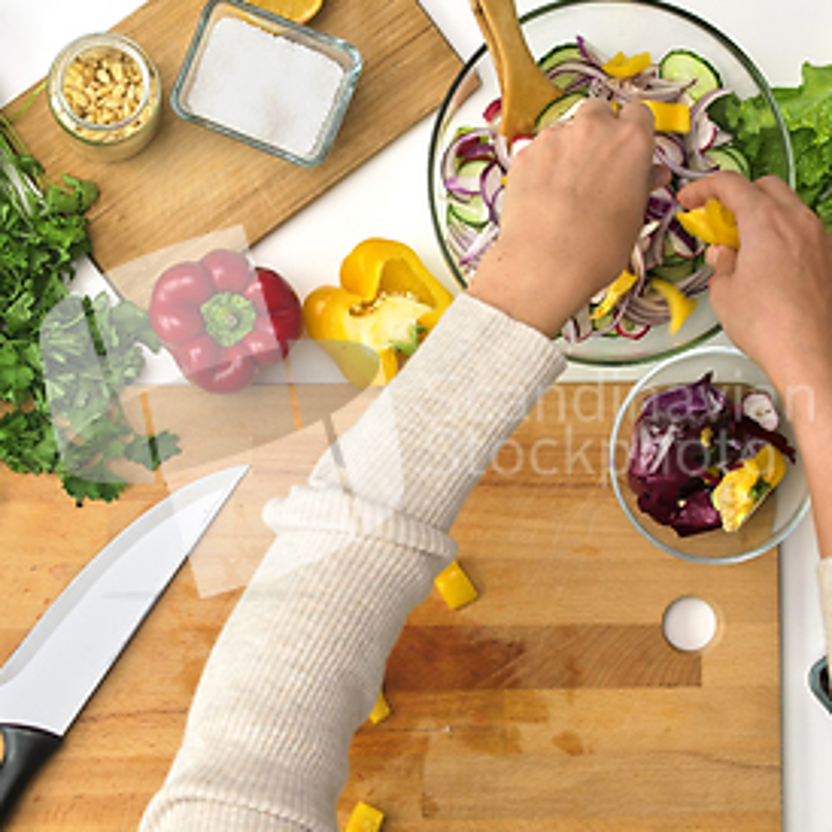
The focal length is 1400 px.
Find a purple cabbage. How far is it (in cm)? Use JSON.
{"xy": [690, 456], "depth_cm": 74.4}
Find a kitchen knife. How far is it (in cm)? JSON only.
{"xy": [65, 672], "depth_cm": 77.2}
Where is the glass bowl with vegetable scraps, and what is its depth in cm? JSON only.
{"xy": [684, 147], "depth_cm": 71.2}
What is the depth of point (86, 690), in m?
0.77
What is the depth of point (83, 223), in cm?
78.8
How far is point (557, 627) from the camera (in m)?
0.79
